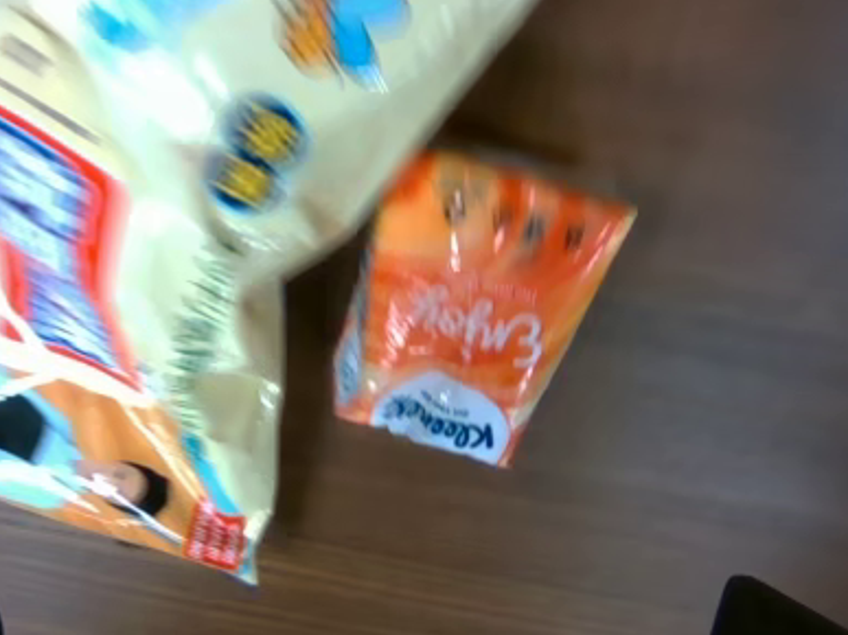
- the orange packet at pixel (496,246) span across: 49mm
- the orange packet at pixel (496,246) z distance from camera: 152mm
